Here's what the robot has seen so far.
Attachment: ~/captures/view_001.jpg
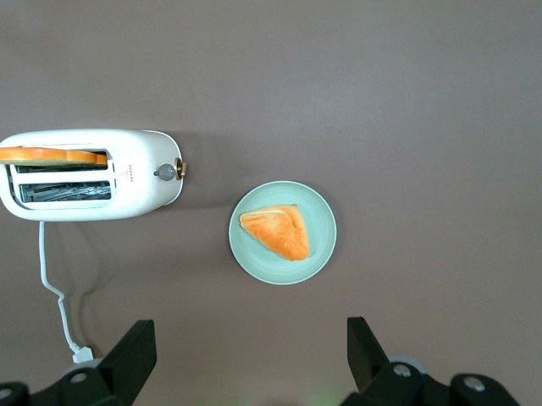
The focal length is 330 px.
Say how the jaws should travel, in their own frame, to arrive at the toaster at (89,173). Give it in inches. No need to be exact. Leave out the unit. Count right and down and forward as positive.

[-10, -2, 12]

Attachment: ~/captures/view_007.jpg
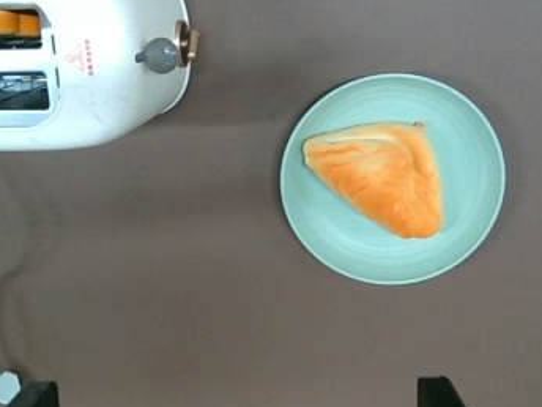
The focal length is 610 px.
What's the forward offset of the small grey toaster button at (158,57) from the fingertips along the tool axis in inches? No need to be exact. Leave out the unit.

11

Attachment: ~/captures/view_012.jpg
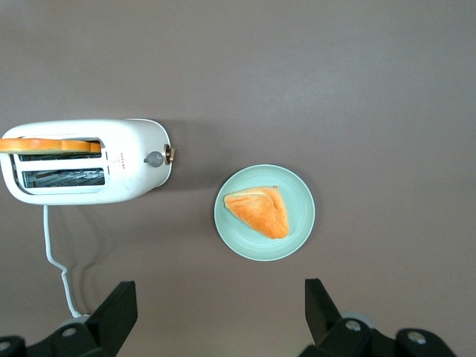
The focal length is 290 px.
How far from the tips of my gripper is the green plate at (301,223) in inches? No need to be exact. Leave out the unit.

18

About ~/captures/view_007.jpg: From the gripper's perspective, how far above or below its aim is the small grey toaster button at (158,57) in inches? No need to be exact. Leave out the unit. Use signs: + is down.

-4

